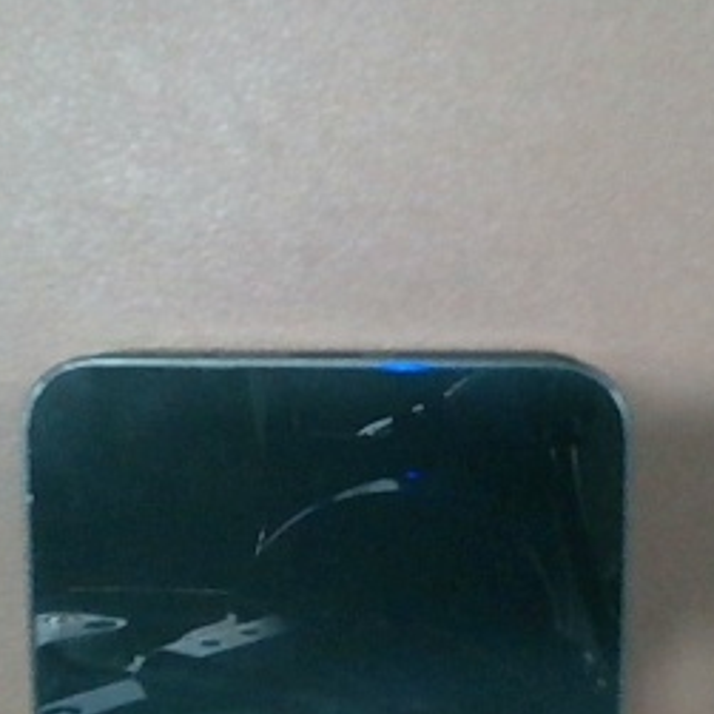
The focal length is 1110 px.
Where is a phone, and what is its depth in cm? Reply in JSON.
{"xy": [331, 576], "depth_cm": 13.3}
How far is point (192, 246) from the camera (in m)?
0.146
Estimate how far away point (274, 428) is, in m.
0.132
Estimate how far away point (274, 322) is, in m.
0.146
